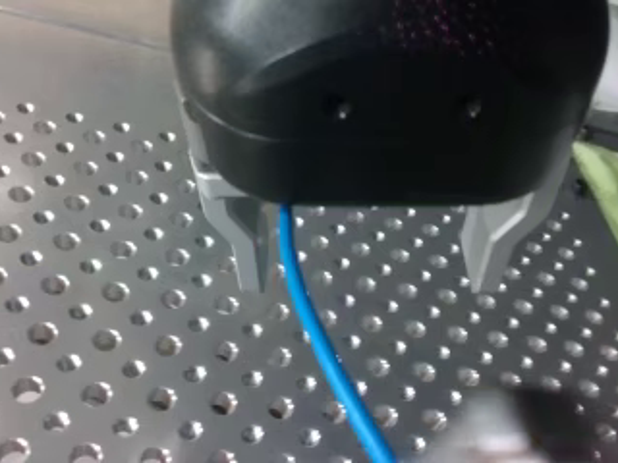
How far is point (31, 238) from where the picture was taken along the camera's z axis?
0.720ft

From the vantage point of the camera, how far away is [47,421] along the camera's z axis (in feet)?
0.590

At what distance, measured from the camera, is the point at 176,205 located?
250 mm

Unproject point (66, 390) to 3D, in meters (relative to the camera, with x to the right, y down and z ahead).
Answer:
(-0.076, 0.050, 0.187)

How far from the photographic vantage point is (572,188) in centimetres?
35.1

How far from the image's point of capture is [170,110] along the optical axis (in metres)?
0.289

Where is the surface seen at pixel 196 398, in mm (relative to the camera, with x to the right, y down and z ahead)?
(-38, 56, 197)

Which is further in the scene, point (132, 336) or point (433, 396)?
point (433, 396)

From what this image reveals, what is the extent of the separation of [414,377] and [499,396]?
0.038m

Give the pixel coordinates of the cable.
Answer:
(325, 355)

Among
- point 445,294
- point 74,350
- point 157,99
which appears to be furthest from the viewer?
point 157,99

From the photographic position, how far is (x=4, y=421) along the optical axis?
6.91 inches

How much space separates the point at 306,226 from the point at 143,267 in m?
0.075

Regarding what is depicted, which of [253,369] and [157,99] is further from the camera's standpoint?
[157,99]

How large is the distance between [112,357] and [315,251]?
0.096m

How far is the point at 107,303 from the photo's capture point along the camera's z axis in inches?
8.30

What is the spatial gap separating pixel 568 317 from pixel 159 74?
23.6cm

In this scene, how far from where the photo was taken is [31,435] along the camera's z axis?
0.574 ft
